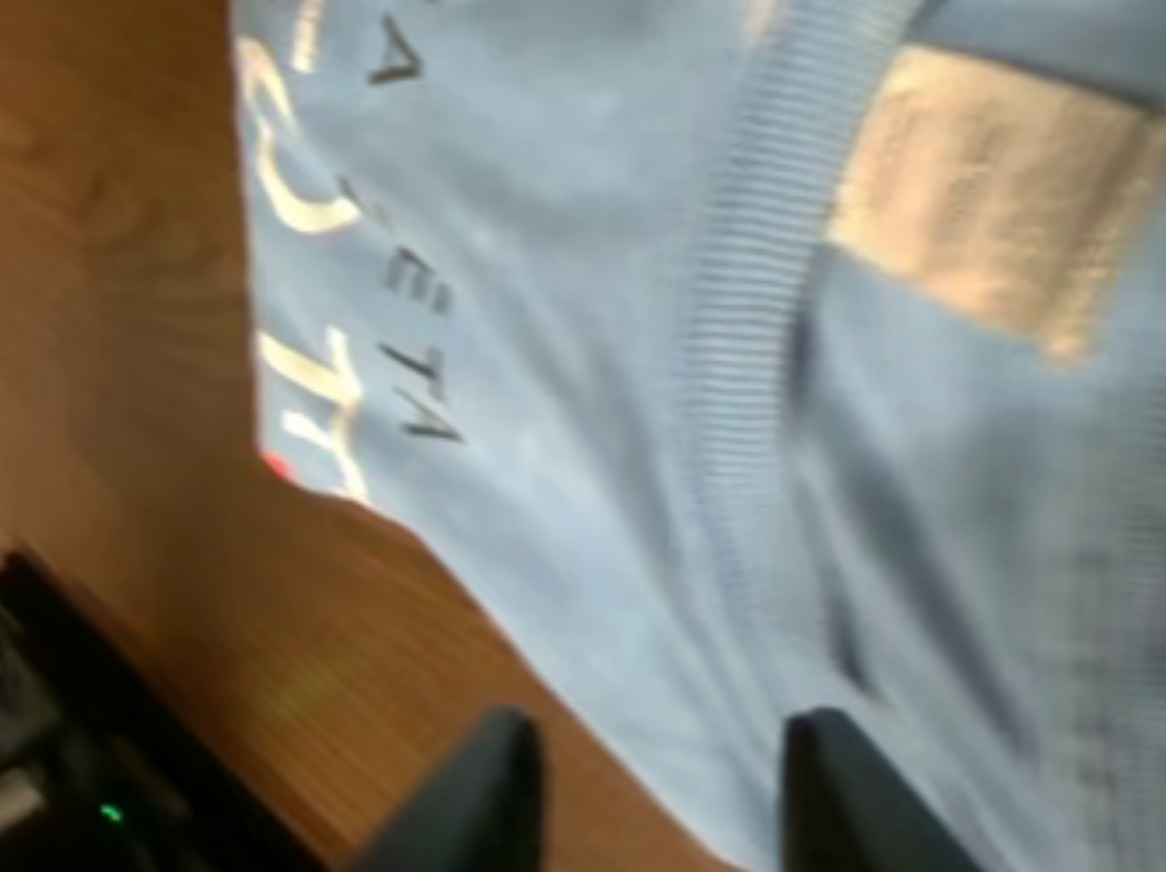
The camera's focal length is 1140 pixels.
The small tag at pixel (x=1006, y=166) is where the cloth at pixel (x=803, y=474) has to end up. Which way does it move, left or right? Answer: right
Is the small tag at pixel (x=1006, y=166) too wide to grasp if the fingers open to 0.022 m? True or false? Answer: true
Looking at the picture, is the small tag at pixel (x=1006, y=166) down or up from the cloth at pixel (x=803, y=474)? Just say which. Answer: up
